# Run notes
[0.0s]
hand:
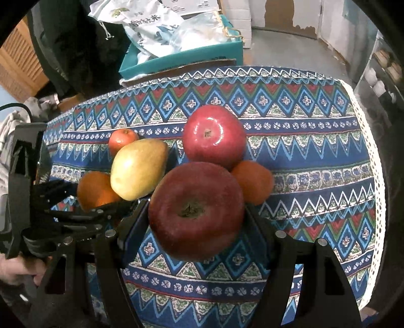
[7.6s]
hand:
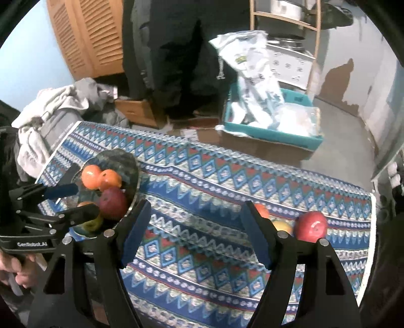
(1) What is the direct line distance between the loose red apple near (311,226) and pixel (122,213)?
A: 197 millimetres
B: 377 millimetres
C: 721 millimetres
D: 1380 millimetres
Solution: B
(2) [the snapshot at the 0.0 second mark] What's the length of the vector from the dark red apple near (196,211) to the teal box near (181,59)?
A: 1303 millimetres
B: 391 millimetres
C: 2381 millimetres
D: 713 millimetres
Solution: B
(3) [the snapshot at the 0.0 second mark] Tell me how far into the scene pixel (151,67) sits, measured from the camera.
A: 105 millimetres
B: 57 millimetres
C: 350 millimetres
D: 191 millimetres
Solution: C
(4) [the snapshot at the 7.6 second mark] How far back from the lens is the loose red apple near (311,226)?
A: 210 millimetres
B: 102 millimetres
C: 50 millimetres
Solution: A
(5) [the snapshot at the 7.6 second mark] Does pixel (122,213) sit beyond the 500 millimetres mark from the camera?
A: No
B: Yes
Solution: A
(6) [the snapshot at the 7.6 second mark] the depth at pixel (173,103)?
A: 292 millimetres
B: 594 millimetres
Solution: B
